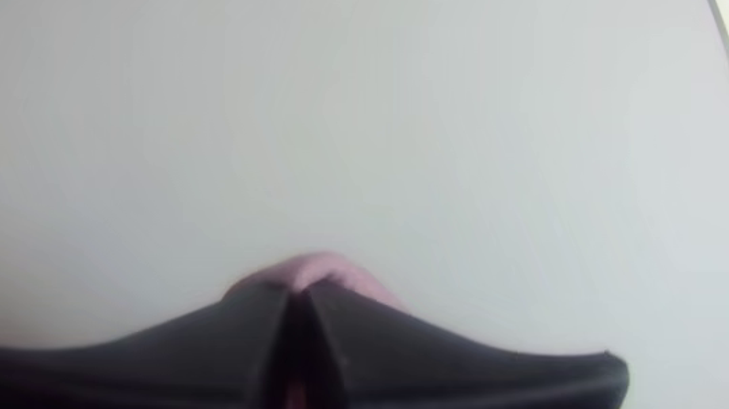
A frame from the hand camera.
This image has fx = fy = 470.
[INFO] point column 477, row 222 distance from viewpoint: 57.1 centimetres
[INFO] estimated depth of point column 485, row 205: 57.1 centimetres
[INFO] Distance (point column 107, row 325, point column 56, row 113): 32.5 centimetres
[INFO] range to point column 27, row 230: 57.6 centimetres
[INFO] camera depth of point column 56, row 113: 56.9 centimetres
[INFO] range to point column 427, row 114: 56.7 centimetres
